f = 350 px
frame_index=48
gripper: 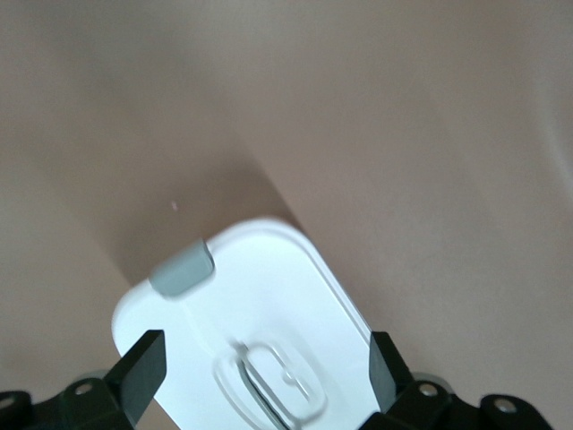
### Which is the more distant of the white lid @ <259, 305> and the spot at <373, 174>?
The spot at <373, 174>

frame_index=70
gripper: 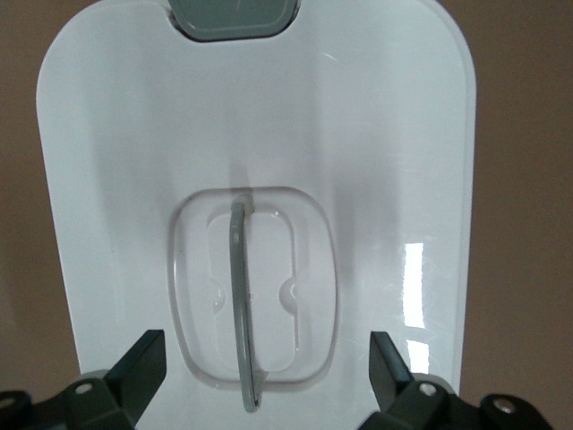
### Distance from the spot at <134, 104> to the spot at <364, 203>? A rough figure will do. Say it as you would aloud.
Thirteen centimetres

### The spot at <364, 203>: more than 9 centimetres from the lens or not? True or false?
True

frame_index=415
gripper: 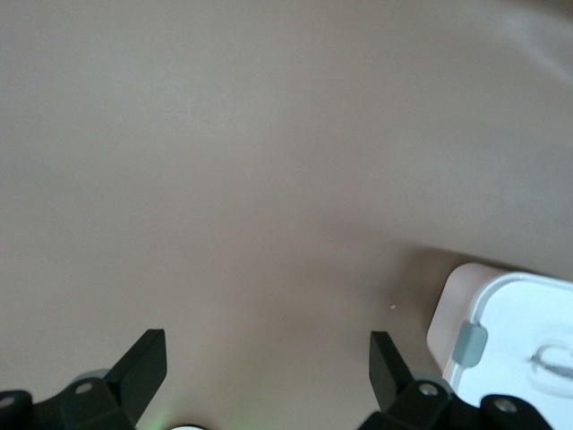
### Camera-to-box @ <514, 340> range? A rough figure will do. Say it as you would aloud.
Fifty centimetres

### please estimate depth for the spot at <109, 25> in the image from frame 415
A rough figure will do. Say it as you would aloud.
Fifty-six centimetres

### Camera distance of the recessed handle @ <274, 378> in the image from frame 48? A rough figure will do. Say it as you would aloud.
Thirty-six centimetres

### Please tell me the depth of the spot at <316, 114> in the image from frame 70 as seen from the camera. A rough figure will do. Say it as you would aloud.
Seventeen centimetres

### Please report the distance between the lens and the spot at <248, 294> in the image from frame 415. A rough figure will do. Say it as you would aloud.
Sixty-three centimetres

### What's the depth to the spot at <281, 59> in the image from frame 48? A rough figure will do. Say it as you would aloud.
Forty-two centimetres

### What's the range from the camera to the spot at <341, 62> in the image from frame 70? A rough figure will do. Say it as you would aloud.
Seventeen centimetres

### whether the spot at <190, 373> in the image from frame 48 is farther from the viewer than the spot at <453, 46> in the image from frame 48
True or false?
False

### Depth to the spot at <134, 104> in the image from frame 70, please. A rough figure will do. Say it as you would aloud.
Eighteen centimetres

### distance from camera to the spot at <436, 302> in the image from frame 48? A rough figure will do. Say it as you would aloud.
Forty-nine centimetres

